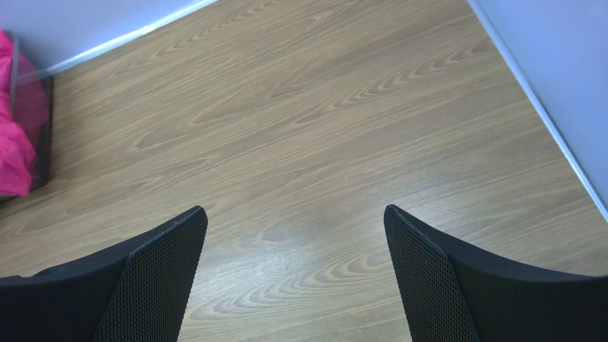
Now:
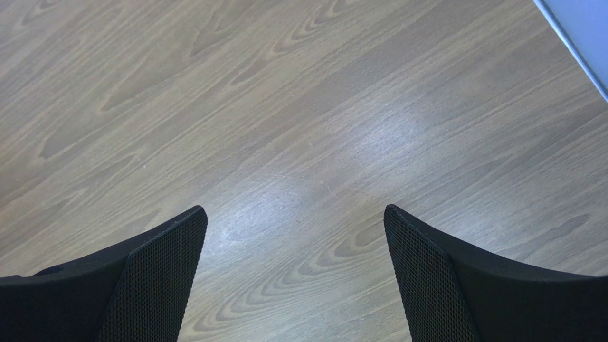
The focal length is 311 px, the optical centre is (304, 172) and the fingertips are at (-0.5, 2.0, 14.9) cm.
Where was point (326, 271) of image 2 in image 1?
[337, 282]
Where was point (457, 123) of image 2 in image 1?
[464, 184]
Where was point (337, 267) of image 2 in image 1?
[347, 280]
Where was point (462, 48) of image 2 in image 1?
[476, 129]
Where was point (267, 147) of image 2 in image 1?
[312, 173]
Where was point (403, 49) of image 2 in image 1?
[431, 122]
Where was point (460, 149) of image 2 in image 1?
[464, 204]
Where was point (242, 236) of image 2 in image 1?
[274, 238]
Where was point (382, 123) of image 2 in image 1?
[406, 172]
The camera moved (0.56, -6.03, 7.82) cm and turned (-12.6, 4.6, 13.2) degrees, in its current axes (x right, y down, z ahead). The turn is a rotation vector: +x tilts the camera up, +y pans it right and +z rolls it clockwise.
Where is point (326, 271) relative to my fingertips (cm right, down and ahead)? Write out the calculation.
Same point in image 1: (337, 282)
Lens distortion: small
With the camera's turn undone = (337, 282) rotated by (12.6, -4.6, -13.2) degrees = (326, 203)
Parallax in y = 203 - 271 = -68 px
Pixels from centre = 203 - 172 = 31 px
Depth = (focal length * move down - pixels from centre * move ahead) / parallax = (311 * (-6.03) - 31 * 7.82) / (-68) = (-1875.33 - 242.42) / (-68) = -2117.75 / (-68) = 31.1 cm
Right of the camera = (x - centre x) * depth / focal length = (326 - 304) * 31.1 / 311 = 2.2 cm
Down from the camera = (y - centre y) * depth / focal length = (271 - 172) * 31.1 / 311 = 9.9 cm
Offset = (right, down, depth) - fingertips = (2.2, 9.9, 31.1) - (-0.5, 2.0, 14.9) = (2.7, 7.9, 16.2) cm
Would the fingertips close on that exact spot? no
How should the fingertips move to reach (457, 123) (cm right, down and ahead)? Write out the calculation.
Same point in image 1: (464, 184)
Lens distortion: small
With the camera's turn undone = (464, 184) rotated by (12.6, -4.6, -13.2) degrees = (428, 82)
Parallax in y = 82 - 123 = -41 px
Pixels from centre = 82 - 172 = -90 px
Depth = (focal length * move down - pixels from centre * move ahead) / parallax = (311 * (-6.03) - (-90) * 7.82) / (-41) = (-1875.33 - (-703.8)) / (-41) = -1171.53 / (-41) = 28.6 cm
Right of the camera = (x - centre x) * depth / focal length = (457 - 304) * 28.6 / 311 = 14.1 cm
Down from the camera = (y - centre y) * depth / focal length = (123 - 172) * 28.6 / 311 = -4.5 cm
Offset = (right, down, depth) - fingertips = (14.1, -4.5, 28.6) - (-0.5, 2.0, 14.9) = (14.6, -6.5, 13.7) cm
Would the fingertips close on that exact spot? no
